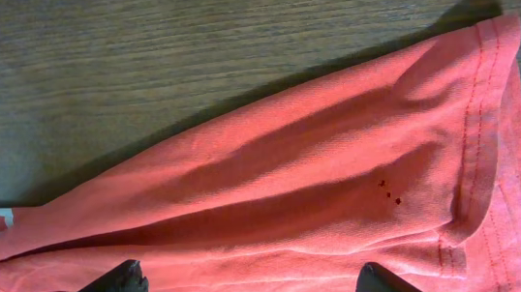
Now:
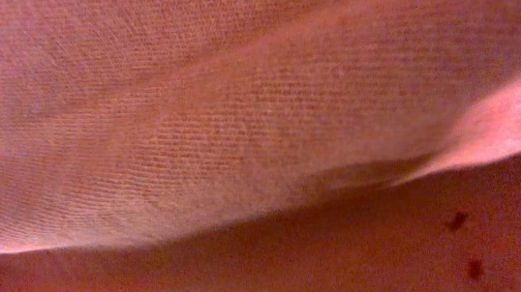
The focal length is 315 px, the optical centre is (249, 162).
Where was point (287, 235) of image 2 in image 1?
[322, 197]
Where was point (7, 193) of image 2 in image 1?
[203, 177]
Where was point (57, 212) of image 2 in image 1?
[228, 184]
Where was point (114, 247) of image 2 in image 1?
[245, 204]
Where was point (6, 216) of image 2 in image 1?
[201, 186]
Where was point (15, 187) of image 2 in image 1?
[207, 174]
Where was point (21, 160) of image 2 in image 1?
[212, 163]
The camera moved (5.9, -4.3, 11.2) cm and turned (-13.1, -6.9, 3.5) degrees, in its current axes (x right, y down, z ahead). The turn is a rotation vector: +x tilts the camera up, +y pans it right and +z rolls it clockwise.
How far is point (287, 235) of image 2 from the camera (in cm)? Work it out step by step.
Same point in image 1: (322, 197)
Lens distortion: small
Without the rotation = (322, 197) rotated by (13.1, 6.9, -3.5) degrees = (364, 119)
Parallax in y = 119 - 235 = -116 px
Pixels from centre = 119 - 162 = -43 px
Depth = (focal length * move down - pixels from centre * move ahead) / parallax = (315 * (-4.3) - (-43) * 11.2) / (-116) = (-1354.5 - (-481.6)) / (-116) = -872.9 / (-116) = 7.5 cm
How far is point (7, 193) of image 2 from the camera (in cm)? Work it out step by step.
Same point in image 1: (203, 177)
Lens distortion: small
Without the rotation = (203, 177) rotated by (13.1, 6.9, -3.5) degrees = (240, 106)
Parallax in x = 240 - 7 = 233 px
Pixels from centre = 240 - 249 = -9 px
Depth = (focal length * move right - pixels from centre * move ahead) / parallax = (315 * 5.9 - (-9) * 11.2) / 233 = (1858.5 - (-100.8)) / 233 = 1959.3 / 233 = 8.4 cm
